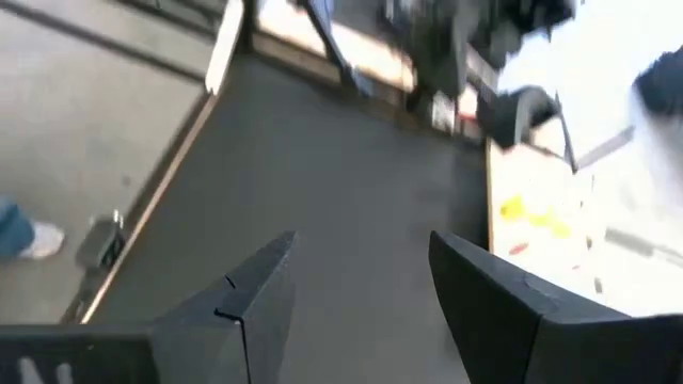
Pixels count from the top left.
### Quick one: depth of the spot at pixel <210, 313>, in centimeters?
It's about 6.1 cm away.

### what depth is the spot at pixel <588, 204> at
Answer in centimeters.
Maybe 66.7 cm.

### Can you tell how far the spot at pixel <60, 243> is from the camera, in centimeters?
Roughly 112.1 cm from the viewpoint.

### So is the spot at pixel <626, 166> further from the camera than 400 cm, would you say?
Nope

### Okay, the spot at pixel <459, 121> versus the spot at pixel <507, 203>: which one's closer to the camera?
The spot at pixel <507, 203>, I think.

